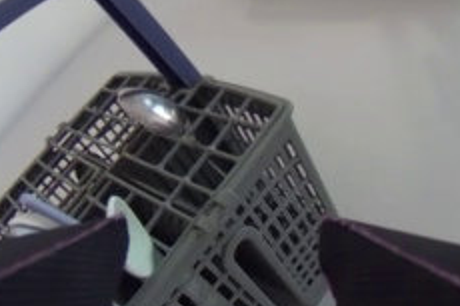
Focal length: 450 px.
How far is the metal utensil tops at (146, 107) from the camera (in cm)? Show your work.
True size: about 3.2 cm
Opposite edges: (119, 94), (180, 124)
Apparent size = sqrt((180 - 119)^2 + (124 - 94)^2) = 68 px
Depth = focal length * true size / apparent size = 450 * 3.2 / 68 = 21.2 cm
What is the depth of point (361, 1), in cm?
43.7
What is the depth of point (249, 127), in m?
0.191
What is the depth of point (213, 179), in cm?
18.9
